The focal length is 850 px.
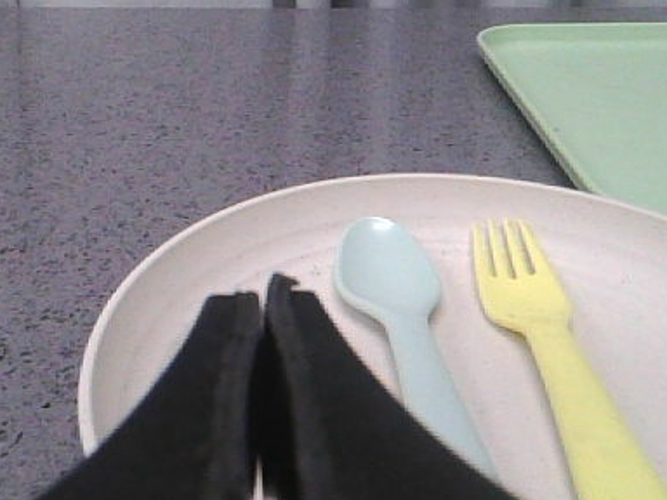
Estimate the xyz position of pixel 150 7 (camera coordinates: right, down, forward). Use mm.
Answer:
(-137, -181, 614)

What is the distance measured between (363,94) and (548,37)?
0.481 ft

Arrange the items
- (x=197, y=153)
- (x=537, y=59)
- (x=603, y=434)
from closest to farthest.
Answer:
(x=603, y=434), (x=197, y=153), (x=537, y=59)

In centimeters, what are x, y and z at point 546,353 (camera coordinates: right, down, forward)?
(5.9, 2.8, 25.1)

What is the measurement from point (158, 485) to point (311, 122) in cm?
35.8

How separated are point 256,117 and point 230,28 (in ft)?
0.556

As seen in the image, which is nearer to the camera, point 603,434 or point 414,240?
point 603,434

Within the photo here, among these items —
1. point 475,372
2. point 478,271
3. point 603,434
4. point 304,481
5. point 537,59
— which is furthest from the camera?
point 537,59

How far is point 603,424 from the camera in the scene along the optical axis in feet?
0.728

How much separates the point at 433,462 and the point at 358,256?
0.683ft

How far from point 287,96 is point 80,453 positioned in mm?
271

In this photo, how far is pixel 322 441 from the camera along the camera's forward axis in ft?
0.264

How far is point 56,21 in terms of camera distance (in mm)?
576

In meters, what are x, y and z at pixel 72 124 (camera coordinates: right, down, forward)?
(-0.130, -0.062, 0.411)

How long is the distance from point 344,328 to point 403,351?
0.027 m

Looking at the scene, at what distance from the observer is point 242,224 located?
278 mm

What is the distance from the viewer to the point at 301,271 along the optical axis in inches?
11.30

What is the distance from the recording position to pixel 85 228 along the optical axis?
0.320 m

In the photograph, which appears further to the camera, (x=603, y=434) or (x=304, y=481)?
(x=603, y=434)

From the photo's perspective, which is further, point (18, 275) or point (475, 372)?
point (18, 275)

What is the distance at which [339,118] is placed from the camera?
0.426 meters

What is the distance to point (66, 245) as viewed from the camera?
308mm

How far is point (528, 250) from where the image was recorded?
0.295 meters
